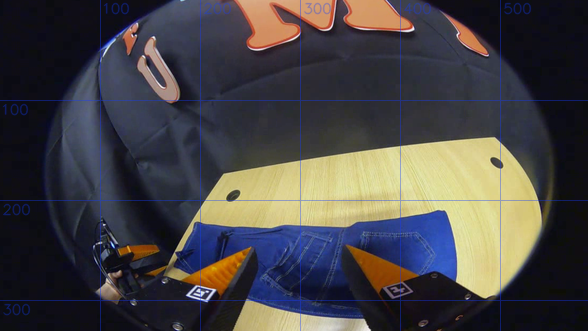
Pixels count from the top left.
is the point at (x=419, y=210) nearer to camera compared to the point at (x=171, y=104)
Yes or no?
yes
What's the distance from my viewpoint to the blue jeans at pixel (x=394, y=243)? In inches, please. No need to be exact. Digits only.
8
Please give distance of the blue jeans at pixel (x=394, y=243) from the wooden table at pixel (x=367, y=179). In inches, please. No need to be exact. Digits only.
8
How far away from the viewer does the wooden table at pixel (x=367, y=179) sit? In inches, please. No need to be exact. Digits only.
15
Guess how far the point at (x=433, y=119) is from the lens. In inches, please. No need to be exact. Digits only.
13
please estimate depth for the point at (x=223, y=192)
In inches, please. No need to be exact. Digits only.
22
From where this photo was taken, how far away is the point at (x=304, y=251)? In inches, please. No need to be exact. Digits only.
10
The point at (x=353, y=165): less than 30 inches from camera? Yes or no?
yes
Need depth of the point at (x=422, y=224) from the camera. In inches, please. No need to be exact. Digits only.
8
